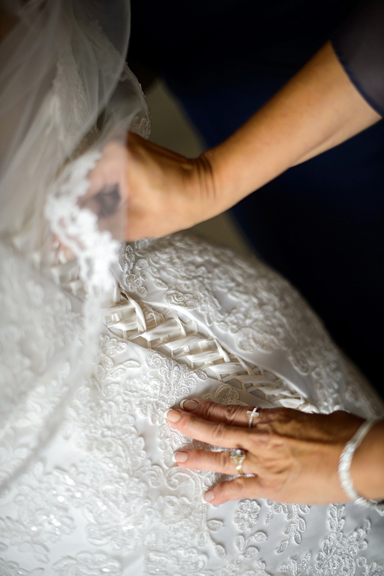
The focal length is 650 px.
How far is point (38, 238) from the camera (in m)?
0.446
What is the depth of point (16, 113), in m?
0.457
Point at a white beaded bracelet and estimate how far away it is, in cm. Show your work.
Location: (347, 464)
Edge pixels: (354, 502), (367, 420)
Span in pixels = √((367 - 354)² + (502 - 420)²) = 83 px
Actual span ≈ 6.8 cm
Distance from the camera = focal length · actual span / span in pixels = 650 · 6.8 / 83 = 53.3 cm
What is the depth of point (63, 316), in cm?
46.2
